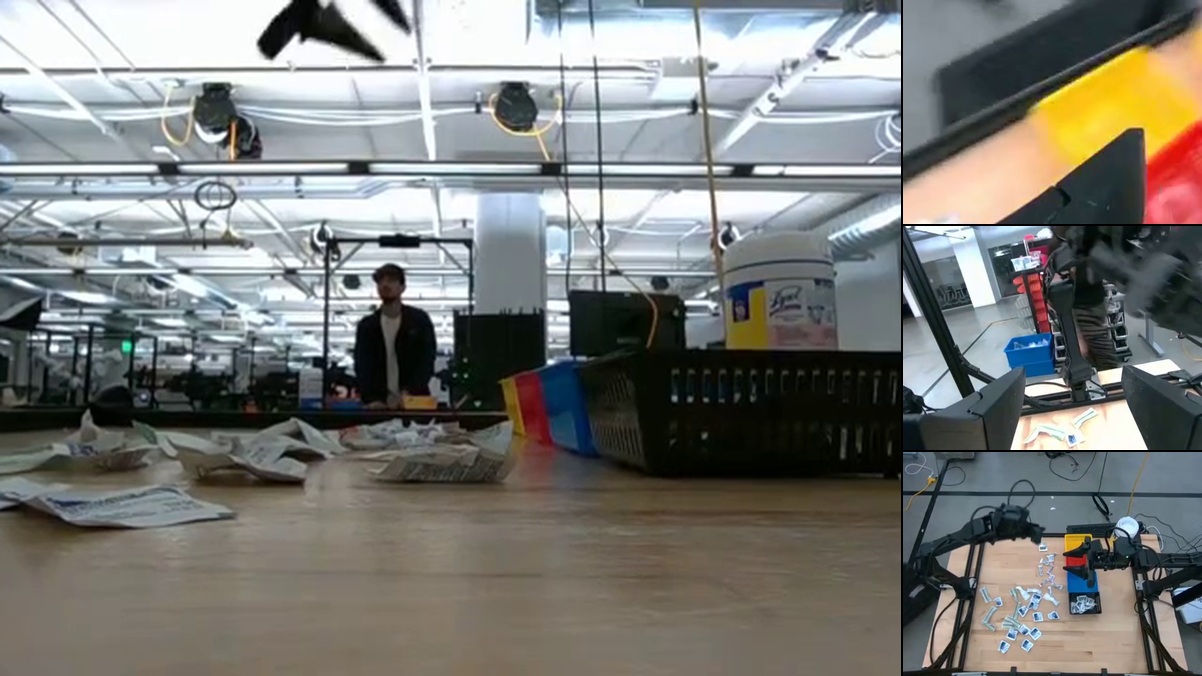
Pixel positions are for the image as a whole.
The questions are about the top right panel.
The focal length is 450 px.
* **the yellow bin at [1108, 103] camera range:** 0.536 m
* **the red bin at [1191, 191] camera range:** 0.502 m
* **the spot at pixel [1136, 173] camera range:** 0.089 m
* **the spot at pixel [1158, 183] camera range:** 0.502 m
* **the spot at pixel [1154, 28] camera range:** 0.609 m
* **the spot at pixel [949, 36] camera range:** 1.631 m
